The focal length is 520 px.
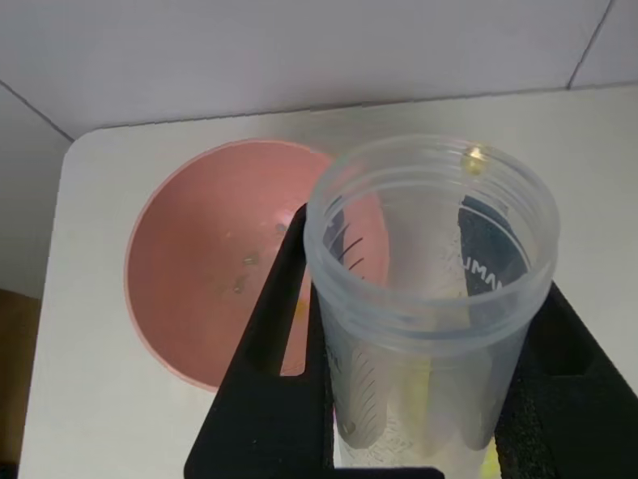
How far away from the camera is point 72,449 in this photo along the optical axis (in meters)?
0.37

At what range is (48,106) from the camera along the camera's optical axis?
15.59 inches

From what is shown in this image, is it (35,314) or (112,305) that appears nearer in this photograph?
(112,305)

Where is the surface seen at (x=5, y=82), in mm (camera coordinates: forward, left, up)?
(363, 210, 106)

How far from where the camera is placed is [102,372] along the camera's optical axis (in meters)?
0.39

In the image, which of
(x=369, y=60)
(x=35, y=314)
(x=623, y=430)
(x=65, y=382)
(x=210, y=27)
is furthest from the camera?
(x=35, y=314)

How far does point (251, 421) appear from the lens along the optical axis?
0.07 m

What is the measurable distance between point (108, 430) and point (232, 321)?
0.12 m

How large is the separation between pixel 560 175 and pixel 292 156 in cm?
19.5

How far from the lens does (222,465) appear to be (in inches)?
2.61

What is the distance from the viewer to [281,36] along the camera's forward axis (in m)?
0.32

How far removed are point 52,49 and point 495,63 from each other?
28.8cm

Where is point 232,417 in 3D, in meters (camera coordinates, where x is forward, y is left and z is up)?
(0.072, 0.012, -0.024)

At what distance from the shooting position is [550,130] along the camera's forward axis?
37.6cm

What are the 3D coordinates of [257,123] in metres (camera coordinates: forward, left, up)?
(0.413, 0.047, 0.091)

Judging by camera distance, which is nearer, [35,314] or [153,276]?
[153,276]

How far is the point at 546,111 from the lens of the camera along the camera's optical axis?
38.1 centimetres

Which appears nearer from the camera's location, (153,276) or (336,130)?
(153,276)

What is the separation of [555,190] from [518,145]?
44 millimetres

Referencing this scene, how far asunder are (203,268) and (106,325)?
0.323 ft

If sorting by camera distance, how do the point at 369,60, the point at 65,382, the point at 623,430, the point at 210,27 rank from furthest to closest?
1. the point at 65,382
2. the point at 369,60
3. the point at 210,27
4. the point at 623,430

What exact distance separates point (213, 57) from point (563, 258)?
27.2 centimetres

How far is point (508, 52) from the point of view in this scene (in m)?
0.34
